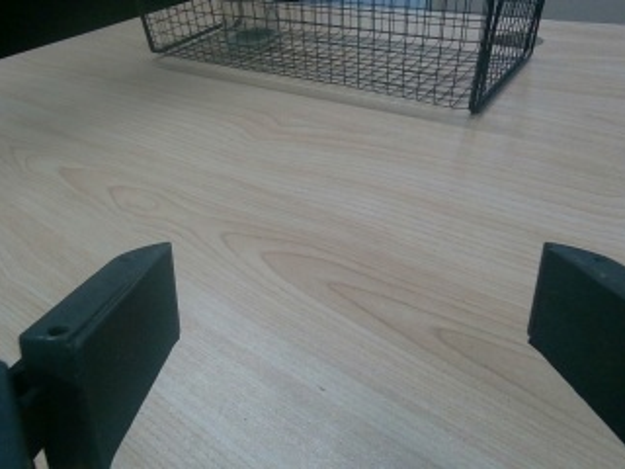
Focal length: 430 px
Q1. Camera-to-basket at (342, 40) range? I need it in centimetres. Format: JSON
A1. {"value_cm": 44.3}

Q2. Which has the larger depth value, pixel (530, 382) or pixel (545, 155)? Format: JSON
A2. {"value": "pixel (545, 155)"}

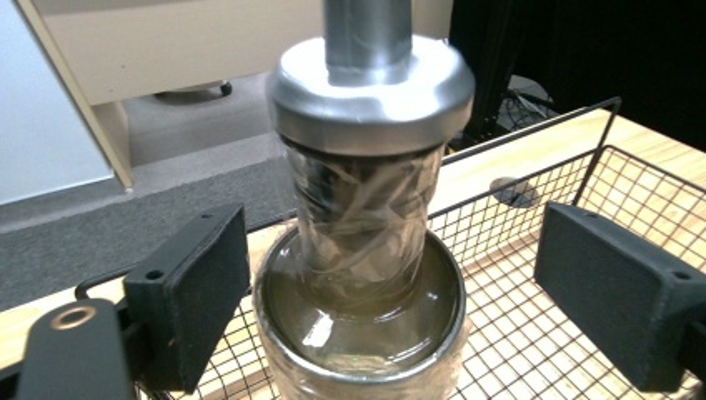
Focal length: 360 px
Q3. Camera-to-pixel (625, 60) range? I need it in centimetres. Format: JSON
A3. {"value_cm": 107.3}

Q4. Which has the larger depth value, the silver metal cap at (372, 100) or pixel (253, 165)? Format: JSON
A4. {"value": "pixel (253, 165)"}

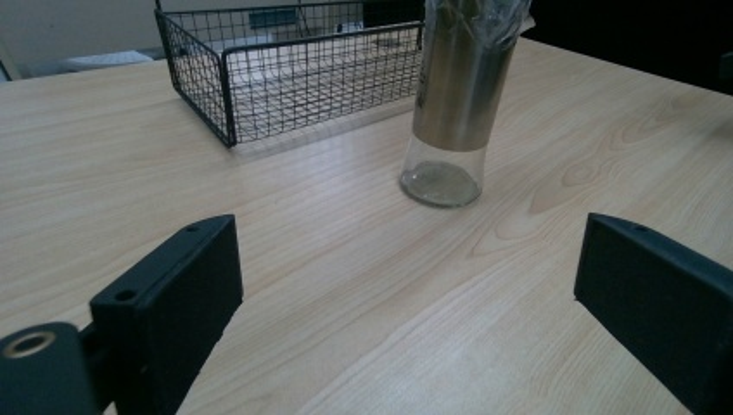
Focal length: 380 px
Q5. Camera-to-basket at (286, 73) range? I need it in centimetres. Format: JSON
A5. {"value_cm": 45.8}

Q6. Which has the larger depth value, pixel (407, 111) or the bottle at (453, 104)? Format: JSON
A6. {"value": "pixel (407, 111)"}

